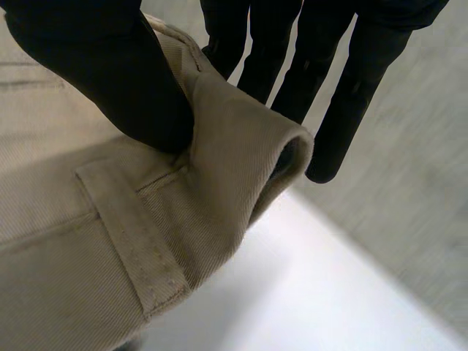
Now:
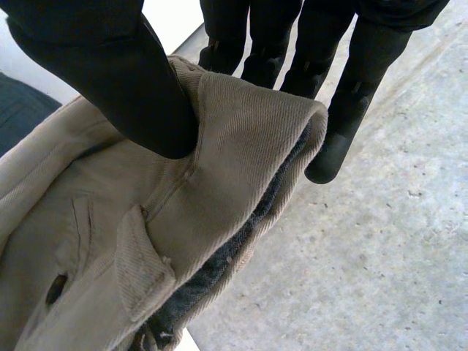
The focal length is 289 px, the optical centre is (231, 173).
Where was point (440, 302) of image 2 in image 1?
out of view
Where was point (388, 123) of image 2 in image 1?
out of view
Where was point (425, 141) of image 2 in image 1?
out of view
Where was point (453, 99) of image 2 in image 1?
out of view
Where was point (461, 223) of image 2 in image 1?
out of view
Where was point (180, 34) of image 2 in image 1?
out of view
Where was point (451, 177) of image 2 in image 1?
out of view
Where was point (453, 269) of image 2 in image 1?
out of view
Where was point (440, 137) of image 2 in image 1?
out of view
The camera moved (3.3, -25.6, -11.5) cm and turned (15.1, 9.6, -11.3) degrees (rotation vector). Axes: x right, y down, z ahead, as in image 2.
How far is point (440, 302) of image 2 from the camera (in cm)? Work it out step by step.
Match in image 1: out of view, so can't triangulate
Estimated depth ≈ 51.5 cm
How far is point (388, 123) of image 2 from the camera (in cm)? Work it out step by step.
Match in image 1: out of view, so can't triangulate
Estimated depth ≈ 62.4 cm
